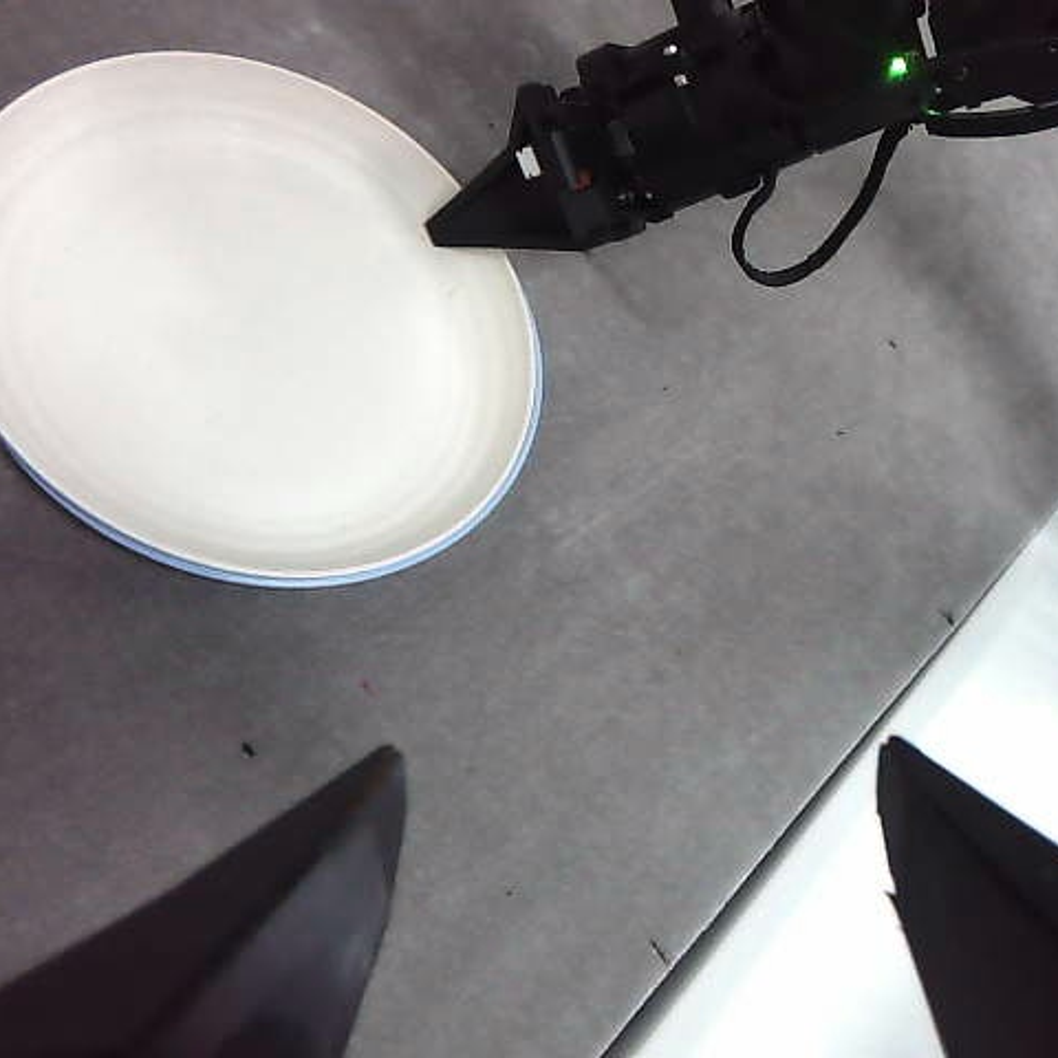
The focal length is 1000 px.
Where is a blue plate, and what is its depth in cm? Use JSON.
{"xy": [501, 492], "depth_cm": 38.8}
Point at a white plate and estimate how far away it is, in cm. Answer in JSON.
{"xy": [234, 309], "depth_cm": 38.9}
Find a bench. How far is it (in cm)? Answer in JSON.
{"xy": [761, 508], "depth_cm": 47.5}
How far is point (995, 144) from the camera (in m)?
0.712
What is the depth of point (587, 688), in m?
0.396
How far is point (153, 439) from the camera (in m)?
0.356
